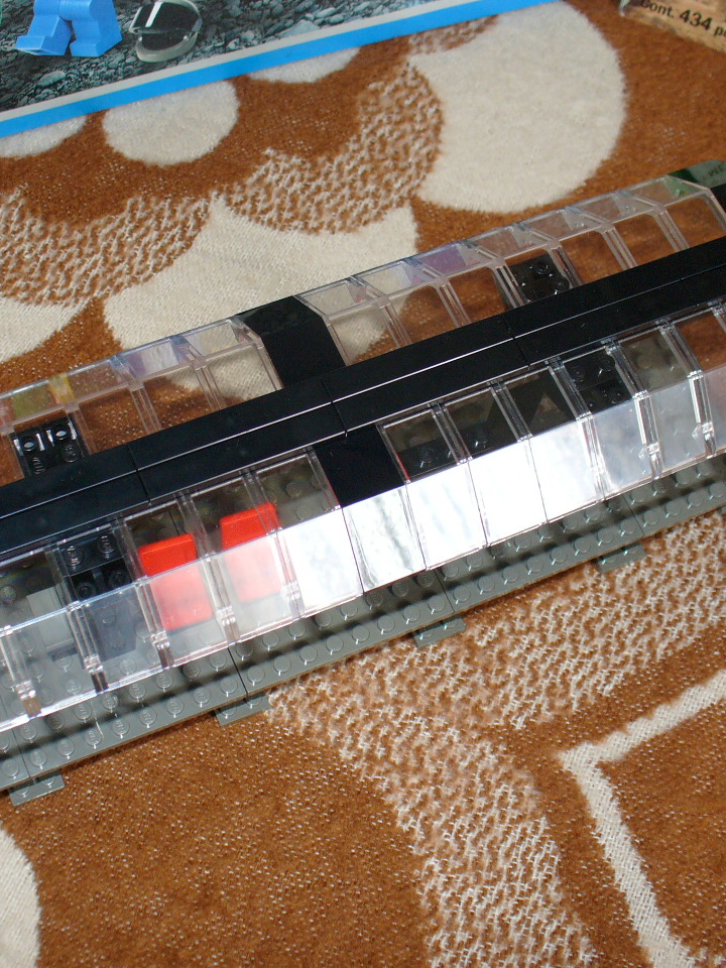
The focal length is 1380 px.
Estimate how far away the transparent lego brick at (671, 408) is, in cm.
33.9
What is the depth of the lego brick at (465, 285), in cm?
34.7
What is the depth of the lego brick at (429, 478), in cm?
32.5
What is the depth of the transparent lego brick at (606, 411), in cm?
33.7
